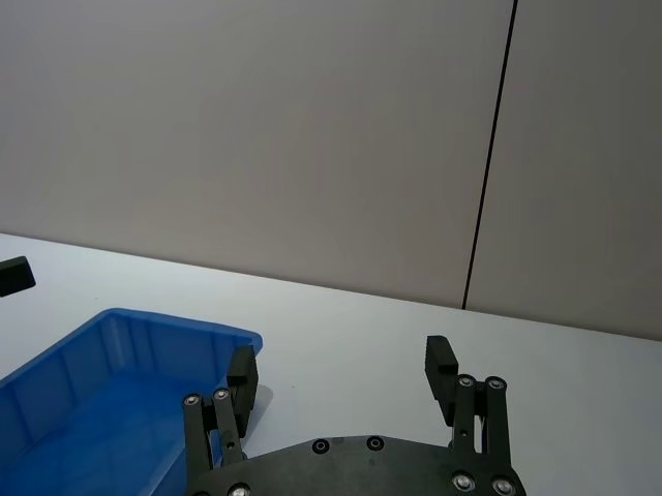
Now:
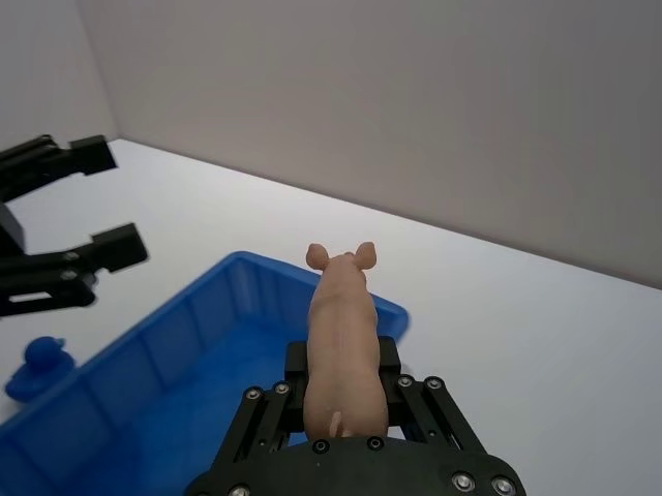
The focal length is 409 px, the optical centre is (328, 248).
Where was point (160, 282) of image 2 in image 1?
[24, 356]
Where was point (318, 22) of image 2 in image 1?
[178, 121]
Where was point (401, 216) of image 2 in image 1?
[263, 277]
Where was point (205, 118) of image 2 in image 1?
[71, 203]
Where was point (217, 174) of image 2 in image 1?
[85, 255]
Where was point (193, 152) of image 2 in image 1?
[58, 236]
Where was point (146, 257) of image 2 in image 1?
[33, 285]
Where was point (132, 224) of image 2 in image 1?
[25, 260]
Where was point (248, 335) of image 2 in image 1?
[122, 386]
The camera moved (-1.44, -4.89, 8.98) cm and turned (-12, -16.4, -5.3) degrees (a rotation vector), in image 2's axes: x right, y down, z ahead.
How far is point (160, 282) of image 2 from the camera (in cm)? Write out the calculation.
Same point in image 1: (24, 356)
Lens distortion: small
With the camera's turn undone = (24, 356) rotated by (12, 16.4, 5.3) degrees = (179, 240)
Disparity in y = 240 - 282 = -42 px
Pixels from centre = 240 - 248 = -8 px
Depth = (focal length * move down - pixels from centre * move ahead) / disparity = (409 * (-4.89) - (-8) * 8.98) / (-42) = (-2000.01 - (-71.84)) / (-42) = -1928.17 / (-42) = 45.9 cm
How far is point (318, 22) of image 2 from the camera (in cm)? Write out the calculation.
Same point in image 1: (178, 121)
Lens distortion: small
With the camera's turn undone = (178, 121) rotated by (12, 16.4, 5.3) degrees = (310, 21)
Disparity in x = 310 - 318 = -8 px, too small to triangulate
Depth by eye: about 48.7 cm
